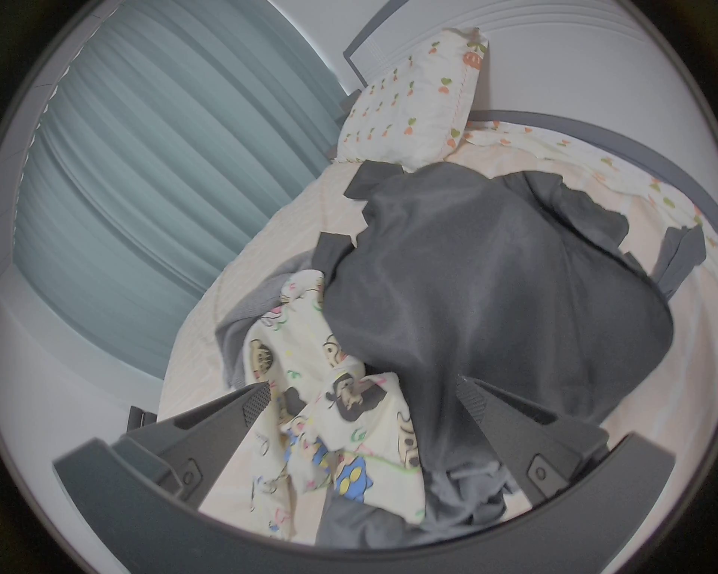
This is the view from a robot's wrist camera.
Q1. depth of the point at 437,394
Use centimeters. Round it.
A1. 11 centimeters

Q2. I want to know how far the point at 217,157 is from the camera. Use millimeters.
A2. 850 millimeters

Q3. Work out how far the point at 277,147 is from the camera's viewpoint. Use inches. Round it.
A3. 38 inches

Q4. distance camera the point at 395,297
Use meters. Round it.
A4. 0.13 meters

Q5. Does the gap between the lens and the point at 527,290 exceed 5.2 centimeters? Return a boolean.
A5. true

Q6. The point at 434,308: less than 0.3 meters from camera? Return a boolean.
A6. true

